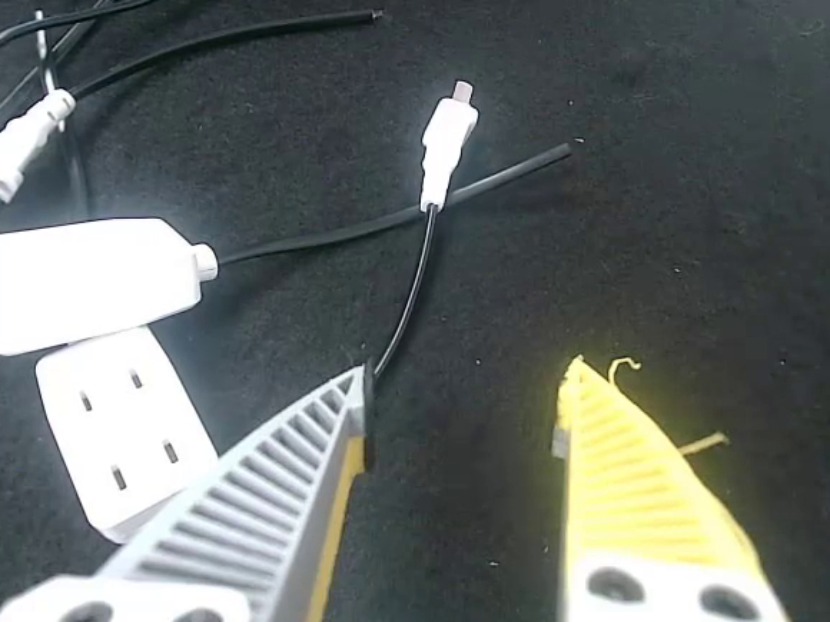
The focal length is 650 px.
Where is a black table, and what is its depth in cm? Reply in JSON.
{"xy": [736, 162], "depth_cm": 26.8}
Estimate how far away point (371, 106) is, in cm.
24.9
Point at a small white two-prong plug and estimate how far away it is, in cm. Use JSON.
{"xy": [448, 142], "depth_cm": 22.7}
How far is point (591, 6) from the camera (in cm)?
30.7
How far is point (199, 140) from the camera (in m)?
0.227
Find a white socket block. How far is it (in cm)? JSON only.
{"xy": [120, 429], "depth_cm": 15.5}
